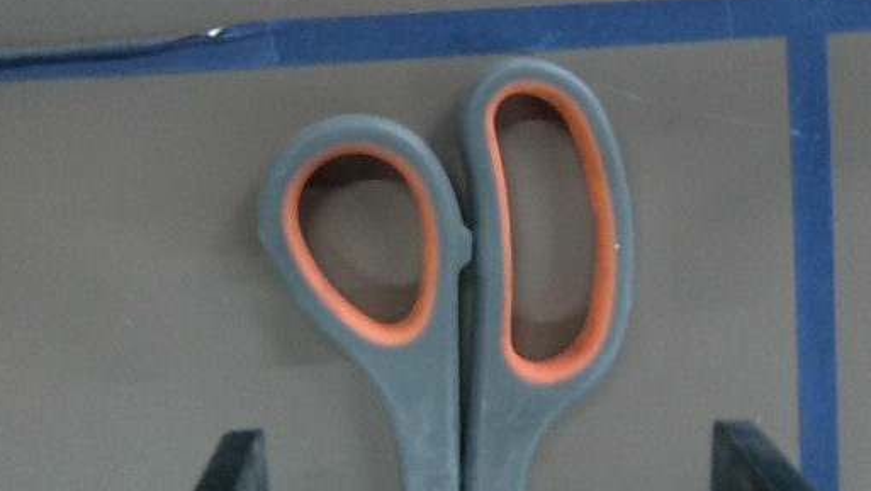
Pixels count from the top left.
Tearing strips off a print of this image starting at its top, which of the handle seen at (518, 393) or the scissors is torn away first?
the handle
If the items were numbered upward starting from the bottom of the picture, which of the scissors or the handle gets the smaller number?
the scissors
